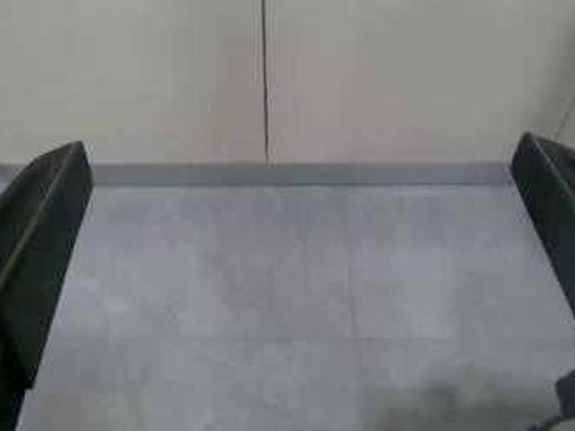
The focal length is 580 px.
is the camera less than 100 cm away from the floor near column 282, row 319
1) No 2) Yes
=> 2
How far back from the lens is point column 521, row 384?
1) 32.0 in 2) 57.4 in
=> 1
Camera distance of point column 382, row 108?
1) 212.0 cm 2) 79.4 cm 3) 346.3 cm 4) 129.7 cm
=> 2
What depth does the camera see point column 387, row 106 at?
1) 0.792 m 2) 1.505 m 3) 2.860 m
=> 1
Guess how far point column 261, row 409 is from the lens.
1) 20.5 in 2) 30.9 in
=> 2
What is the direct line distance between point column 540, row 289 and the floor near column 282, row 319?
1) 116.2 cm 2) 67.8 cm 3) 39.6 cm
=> 3
